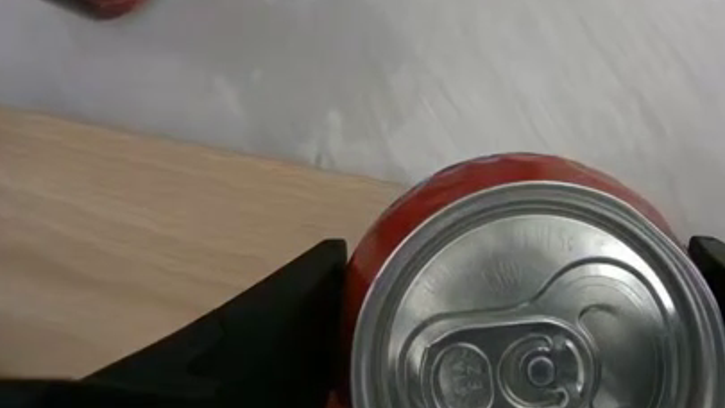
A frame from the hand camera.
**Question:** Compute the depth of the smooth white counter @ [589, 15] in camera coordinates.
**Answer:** 0.234 m.

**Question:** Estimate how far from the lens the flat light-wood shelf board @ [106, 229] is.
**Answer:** 0.255 m.

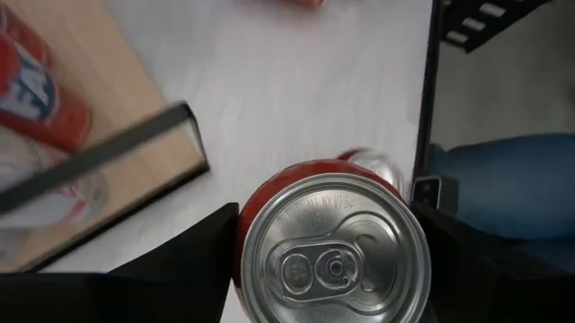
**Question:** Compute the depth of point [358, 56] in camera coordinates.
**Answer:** 0.384 m.

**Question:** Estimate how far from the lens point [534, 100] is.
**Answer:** 1.452 m.

